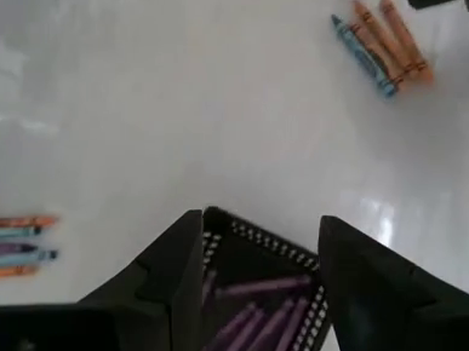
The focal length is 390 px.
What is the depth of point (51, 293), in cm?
35.1
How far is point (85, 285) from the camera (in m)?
0.348
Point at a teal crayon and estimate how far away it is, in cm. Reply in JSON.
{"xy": [371, 65], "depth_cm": 33.9}
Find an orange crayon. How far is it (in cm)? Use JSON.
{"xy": [387, 6], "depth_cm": 34.7}
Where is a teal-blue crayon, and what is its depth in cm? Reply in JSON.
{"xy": [5, 260], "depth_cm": 35.8}
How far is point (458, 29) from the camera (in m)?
0.339
